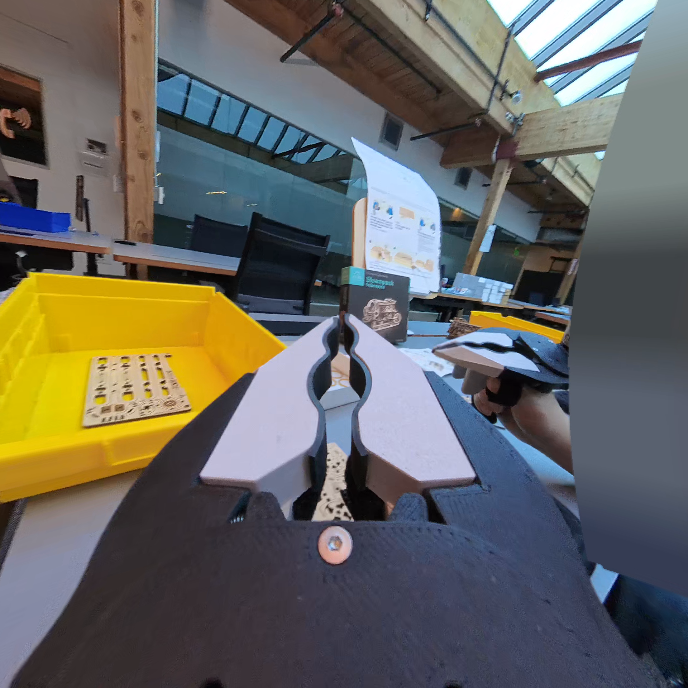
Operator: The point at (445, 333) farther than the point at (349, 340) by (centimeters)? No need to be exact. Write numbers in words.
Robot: ninety-one centimetres
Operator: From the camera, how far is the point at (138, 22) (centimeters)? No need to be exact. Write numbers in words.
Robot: one hundred ninety-two centimetres
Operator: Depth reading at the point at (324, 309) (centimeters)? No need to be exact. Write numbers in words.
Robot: four hundred twenty-seven centimetres
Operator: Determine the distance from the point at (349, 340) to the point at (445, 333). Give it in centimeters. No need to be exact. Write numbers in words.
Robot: ninety-eight centimetres
